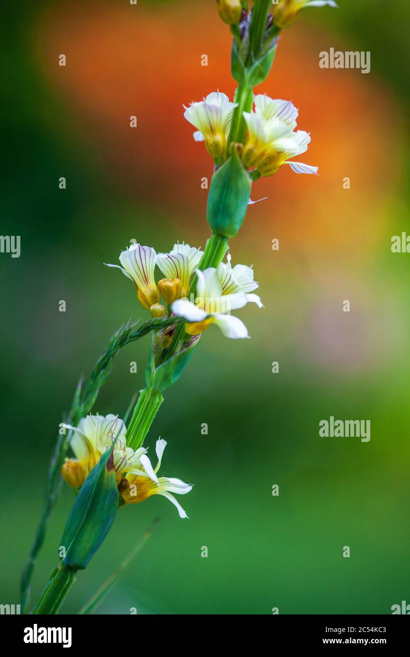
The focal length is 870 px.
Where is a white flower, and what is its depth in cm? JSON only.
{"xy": [219, 300], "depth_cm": 17.6}
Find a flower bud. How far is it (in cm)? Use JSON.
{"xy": [228, 197], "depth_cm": 17.7}
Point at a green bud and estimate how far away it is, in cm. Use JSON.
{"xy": [91, 514], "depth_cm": 17.4}
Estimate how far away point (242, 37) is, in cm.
17.6
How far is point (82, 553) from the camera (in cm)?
17.6
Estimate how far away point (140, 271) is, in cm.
19.1
